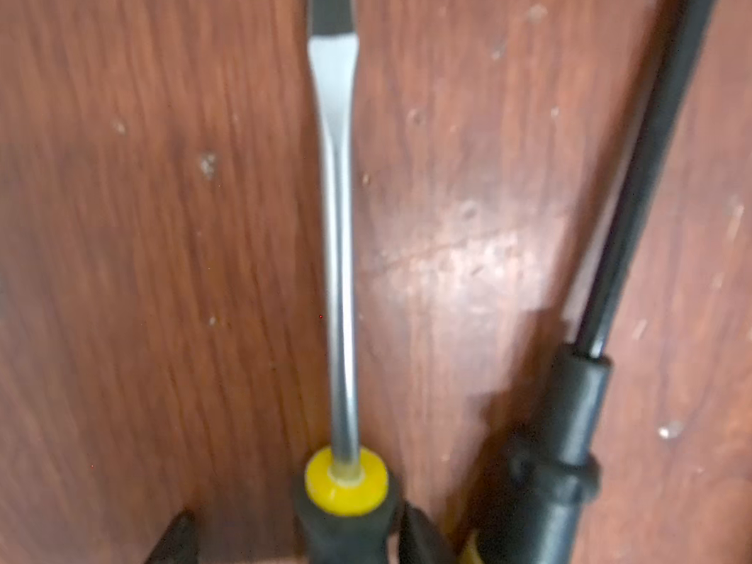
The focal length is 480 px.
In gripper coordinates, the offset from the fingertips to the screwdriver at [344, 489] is 0.007 metres right, 0.014 metres up and 0.004 metres back.
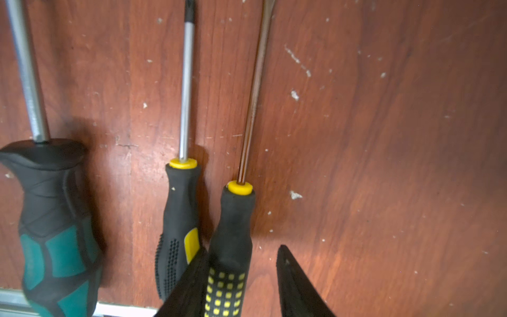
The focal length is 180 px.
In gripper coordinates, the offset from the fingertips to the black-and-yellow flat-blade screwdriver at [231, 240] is 0.009 metres left, 0.007 metres up and 0.004 metres forward.
